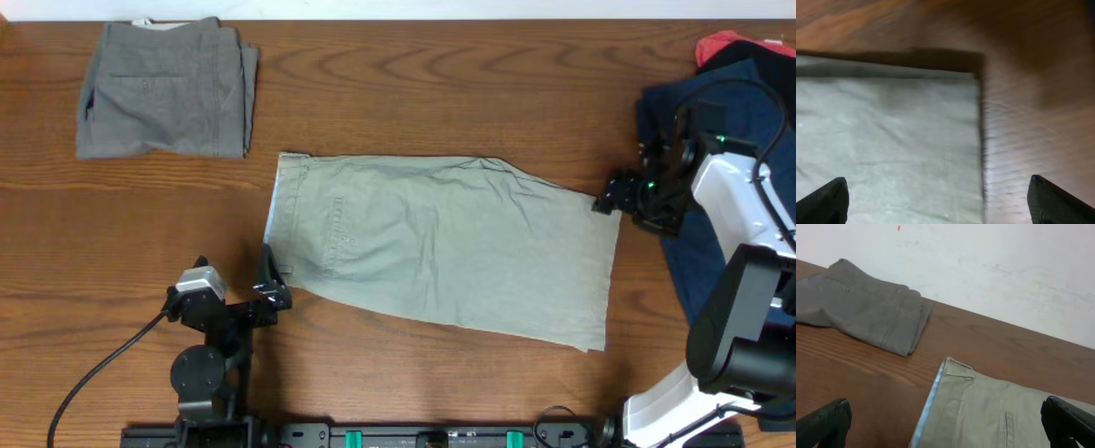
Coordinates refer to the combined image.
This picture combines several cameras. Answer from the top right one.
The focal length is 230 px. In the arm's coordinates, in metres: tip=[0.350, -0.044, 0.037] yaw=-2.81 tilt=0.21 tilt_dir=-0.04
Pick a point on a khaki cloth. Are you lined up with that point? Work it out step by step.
Khaki cloth: pixel (855, 133)
Where the gripper would land: (952, 140)
Error right in the image ~ -0.066 m
Error up in the image ~ -0.002 m
Image right, in the arm's axes = (cos(yaw), sin(yaw)) = (cos(-2.81), sin(-2.81)) = (-0.946, -0.326)
Image up, in the arm's axes = (-sin(yaw), cos(yaw)) = (0.326, -0.946)
Move = error right * image right + error up * image up = -0.066 * (-0.946, -0.326) + (-0.002) * (0.326, -0.946) = (0.062, 0.023) m
Target = tip + move = (0.350, -0.044) + (0.062, 0.023) = (0.412, -0.021) m
Distance to move = sqrt(0.062**2 + 0.023**2) = 0.066 m
Lined up (within 0.02 m)? 0.066 >= 0.02, so no
